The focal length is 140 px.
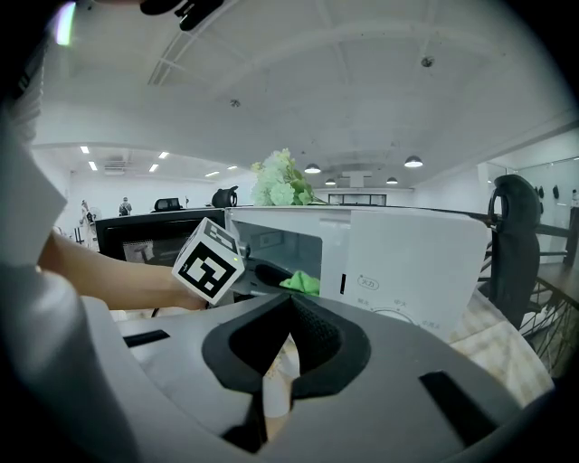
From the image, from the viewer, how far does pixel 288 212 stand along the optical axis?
0.587 ft

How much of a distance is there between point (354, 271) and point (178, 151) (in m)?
3.860

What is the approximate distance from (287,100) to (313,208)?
401.1cm

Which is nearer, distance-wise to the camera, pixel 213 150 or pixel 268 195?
pixel 268 195

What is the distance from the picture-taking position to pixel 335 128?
368.1 centimetres

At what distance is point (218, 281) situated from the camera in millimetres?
142

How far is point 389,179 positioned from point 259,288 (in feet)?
25.294

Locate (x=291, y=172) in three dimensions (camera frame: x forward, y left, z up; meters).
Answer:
(0.285, -0.003, 0.121)

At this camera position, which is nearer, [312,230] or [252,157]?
[312,230]

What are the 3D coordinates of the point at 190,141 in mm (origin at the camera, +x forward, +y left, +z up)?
(2459, 2347, 2022)

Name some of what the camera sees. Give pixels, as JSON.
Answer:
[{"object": "control panel", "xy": [407, 272]}]

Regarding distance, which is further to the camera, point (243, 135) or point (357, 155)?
point (357, 155)

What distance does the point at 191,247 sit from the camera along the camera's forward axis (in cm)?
13.0

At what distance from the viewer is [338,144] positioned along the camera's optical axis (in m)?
4.518

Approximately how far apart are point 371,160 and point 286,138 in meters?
3.912

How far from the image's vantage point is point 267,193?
27.1cm

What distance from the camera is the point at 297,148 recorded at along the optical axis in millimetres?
4927

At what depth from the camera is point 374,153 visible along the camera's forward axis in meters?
4.659
